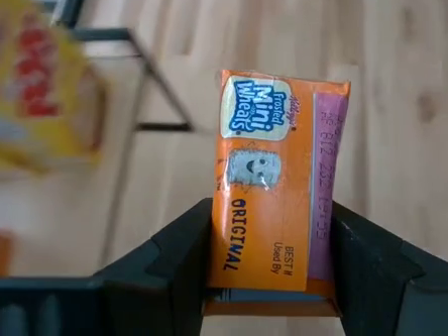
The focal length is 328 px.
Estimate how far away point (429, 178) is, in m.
0.34
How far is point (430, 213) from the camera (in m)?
0.33
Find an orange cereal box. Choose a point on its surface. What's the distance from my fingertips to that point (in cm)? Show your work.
Where the fingertips would meet: pixel (270, 214), depth ≈ 11.0 cm
Orange cereal box: pixel (278, 186), depth ≈ 8.9 cm
Ahead = object depth − fingertip depth = 8.9 − 11.0 = -2.1 cm
Right of the fingertips ≈ 0.0 cm
Down from the fingertips ≈ -1.1 cm
Total distance = √(ahead² + right² + down²) = √((-2.1)² + 0.0² + (-1.1)²) = 2.4 cm
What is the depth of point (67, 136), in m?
0.20
